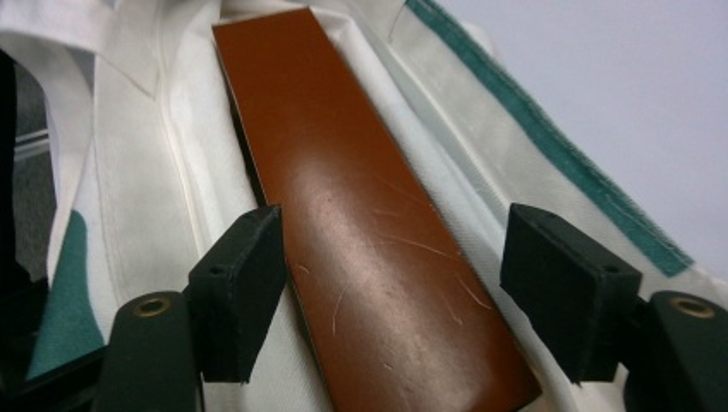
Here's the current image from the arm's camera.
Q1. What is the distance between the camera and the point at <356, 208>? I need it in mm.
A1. 123 mm

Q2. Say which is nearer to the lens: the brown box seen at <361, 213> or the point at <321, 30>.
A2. The brown box seen at <361, 213>

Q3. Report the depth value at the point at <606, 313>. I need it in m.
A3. 0.067 m

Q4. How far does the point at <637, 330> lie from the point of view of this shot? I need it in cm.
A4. 6.5 cm

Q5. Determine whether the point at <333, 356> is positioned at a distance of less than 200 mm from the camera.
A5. Yep

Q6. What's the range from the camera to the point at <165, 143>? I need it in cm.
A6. 15.5 cm

